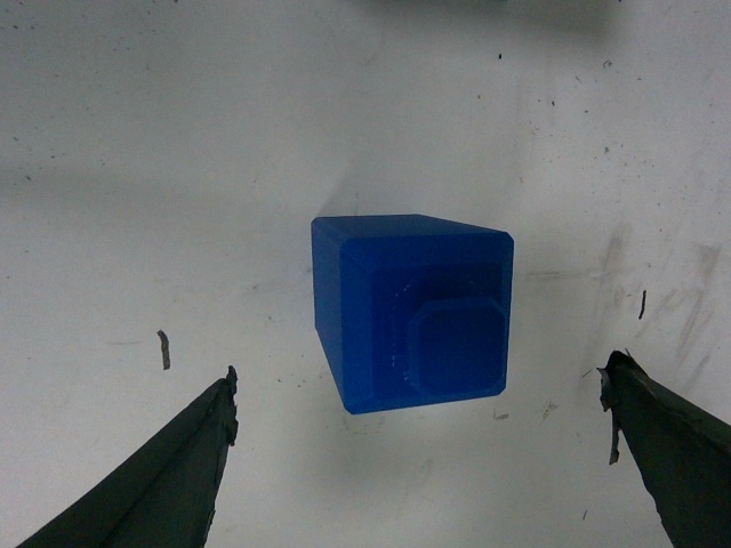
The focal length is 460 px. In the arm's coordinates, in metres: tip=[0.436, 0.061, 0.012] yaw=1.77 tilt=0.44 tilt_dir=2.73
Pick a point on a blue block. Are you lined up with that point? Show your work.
Blue block: at (412, 288)
Going straight down, the gripper lands at: (388, 365)
Offset right in the image ≈ 0.006 m
Offset up in the image ≈ 0.018 m
Image right, in the arm's axes = (cos(yaw), sin(yaw)) = (cos(1.77), sin(1.77)) = (-0.198, 0.980)
Image up, in the arm's axes = (-sin(yaw), cos(yaw)) = (-0.980, -0.198)
Move = offset right · image right + offset up · image up = 0.006 · (-0.198, 0.980) + 0.018 · (-0.980, -0.198) = (-0.019, 0.002) m
New position = tip + move = (0.436, 0.061) + (-0.019, 0.002) = (0.417, 0.063) m
Distance to move = √((-0.019)² + 0.002²) = 0.019 m
Lined up (within 0.02 m)? 0.019 < 0.02, so yes
